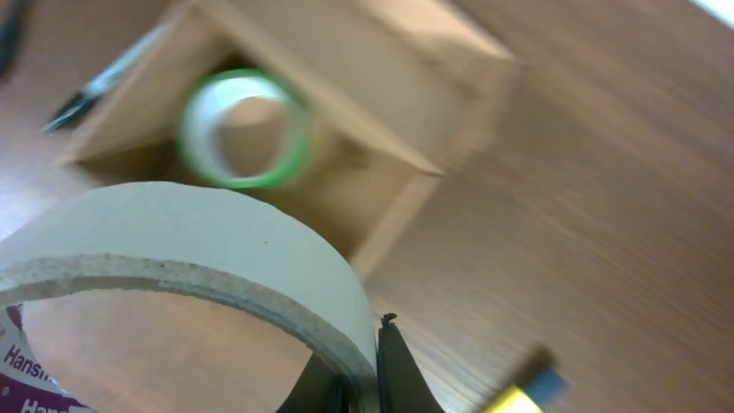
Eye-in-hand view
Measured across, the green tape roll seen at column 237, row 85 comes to 105 mm.
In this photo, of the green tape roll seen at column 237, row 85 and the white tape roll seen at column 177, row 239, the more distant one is the green tape roll.
